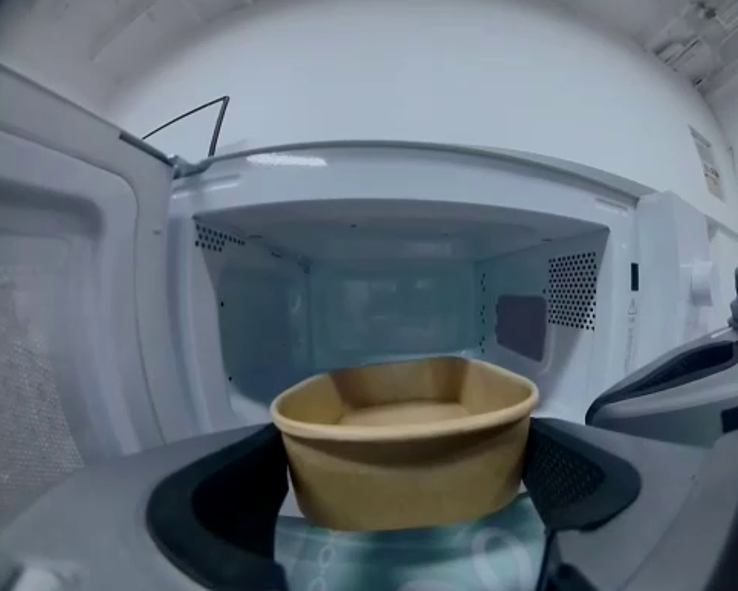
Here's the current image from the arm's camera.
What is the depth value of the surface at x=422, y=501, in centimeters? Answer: Looks like 5.2 cm.
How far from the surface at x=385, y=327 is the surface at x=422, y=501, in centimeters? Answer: Close to 35.1 cm.
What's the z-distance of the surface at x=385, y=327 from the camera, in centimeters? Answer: Its depth is about 40.3 cm.
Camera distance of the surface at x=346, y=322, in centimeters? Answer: Approximately 40.2 cm.
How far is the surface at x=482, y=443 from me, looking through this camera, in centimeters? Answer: About 5.3 cm.
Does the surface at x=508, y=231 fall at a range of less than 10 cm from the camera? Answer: nope
